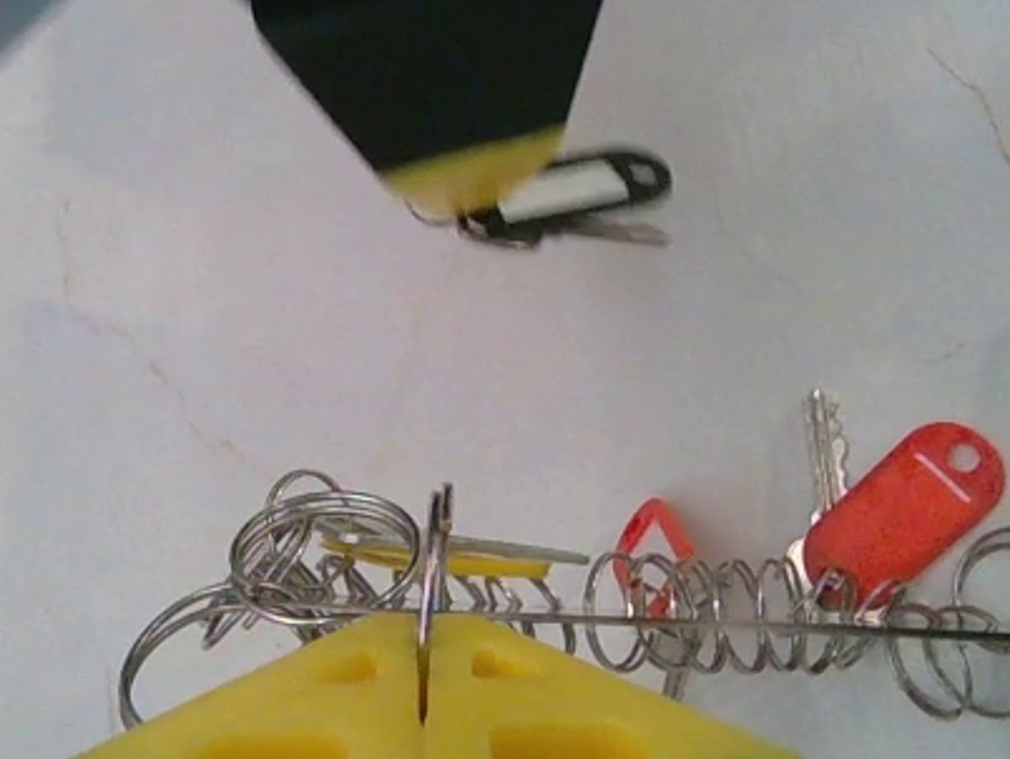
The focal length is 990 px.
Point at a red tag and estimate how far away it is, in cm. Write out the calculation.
Position in the image: (933, 488)
Endpoints: (844, 572), (983, 441)
Span in pixels = sqrt((983 - 844)^2 + (572 - 441)^2) = 191 px
Physical span: about 4.1 cm
Depth = focal length * physical span / span in pixels = 990 * 4.1 / 191 = 21.3 cm
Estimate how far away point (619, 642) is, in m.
0.255
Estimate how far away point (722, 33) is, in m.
0.277
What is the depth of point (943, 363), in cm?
22.1
